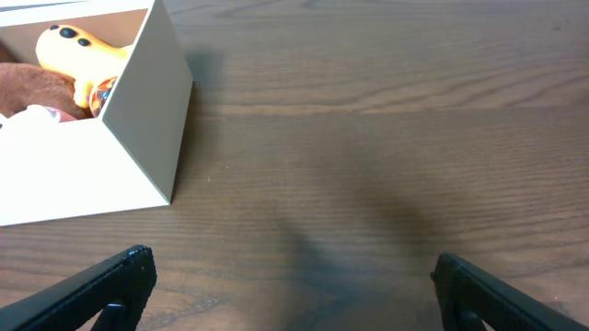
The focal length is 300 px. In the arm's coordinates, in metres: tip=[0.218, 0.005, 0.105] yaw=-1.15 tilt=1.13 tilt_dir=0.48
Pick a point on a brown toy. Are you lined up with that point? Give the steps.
Brown toy: at (33, 85)
Where the gripper would land if lowered straight down: below the image
Gap right in the image ≈ -0.225 m
Gap up in the image ≈ 0.175 m
Image right, in the arm's axes = (cos(yaw), sin(yaw)) = (cos(-1.15), sin(-1.15)) = (0.408, -0.913)
Image up, in the arm's axes = (-sin(yaw), cos(yaw)) = (0.913, 0.408)
Move = gap right × image right + gap up × image up = -0.225 × (0.408, -0.913) + 0.175 × (0.913, 0.408) = (0.068, 0.277) m
Goal = tip + move = (0.218, 0.005) + (0.068, 0.277) = (0.286, 0.282) m
Length of the move = √(0.068² + 0.277²) = 0.285 m
Lined up (within 0.02 m)? 0.285 ≥ 0.02, so no
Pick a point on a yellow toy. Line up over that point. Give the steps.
Yellow toy: at (75, 54)
Where the gripper would land if lowered straight down: below the image
Gap right in the image ≈ -0.210 m
Gap up in the image ≈ 0.221 m
Image right, in the arm's axes = (cos(yaw), sin(yaw)) = (cos(-1.15), sin(-1.15)) = (0.408, -0.913)
Image up, in the arm's axes = (-sin(yaw), cos(yaw)) = (0.913, 0.408)
Move = gap right × image right + gap up × image up = -0.210 × (0.408, -0.913) + 0.221 × (0.913, 0.408) = (0.116, 0.282) m
Goal = tip + move = (0.218, 0.005) + (0.116, 0.282) = (0.334, 0.287) m
Length of the move = √(0.116² + 0.282²) = 0.305 m
Already lined up (within 0.02 m)? 0.305 ≥ 0.02, so no
